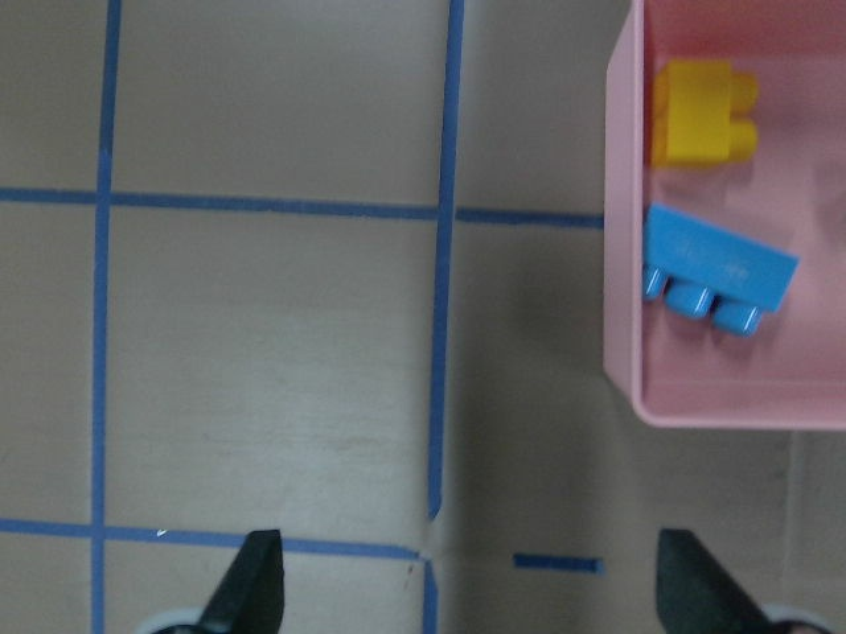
What's the hand-relative offset to the blue block @ (709, 267)? Reply in plain English. -> Looks like 17.5 centimetres to the right, 6.5 centimetres up and 25.3 centimetres forward.
